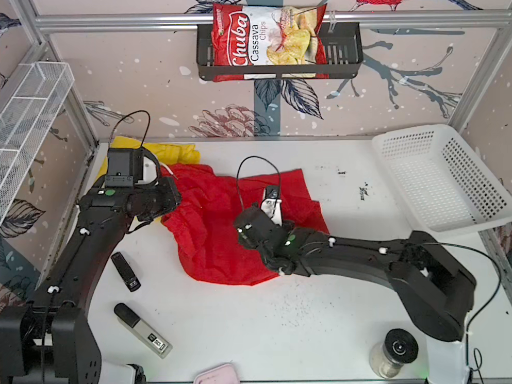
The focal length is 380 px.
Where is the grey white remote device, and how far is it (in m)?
(157, 342), 0.798 m
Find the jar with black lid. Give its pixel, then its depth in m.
(399, 347), 0.713 m
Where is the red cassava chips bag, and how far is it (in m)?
(243, 34), 0.908 m
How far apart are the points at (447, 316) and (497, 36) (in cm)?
85.7
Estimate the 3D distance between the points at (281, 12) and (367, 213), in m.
0.61
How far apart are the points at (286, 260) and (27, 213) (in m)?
0.69
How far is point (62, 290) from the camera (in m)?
0.45
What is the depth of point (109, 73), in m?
1.10
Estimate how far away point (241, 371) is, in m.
0.79
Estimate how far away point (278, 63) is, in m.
0.91
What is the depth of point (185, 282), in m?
0.91
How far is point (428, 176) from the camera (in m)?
1.15
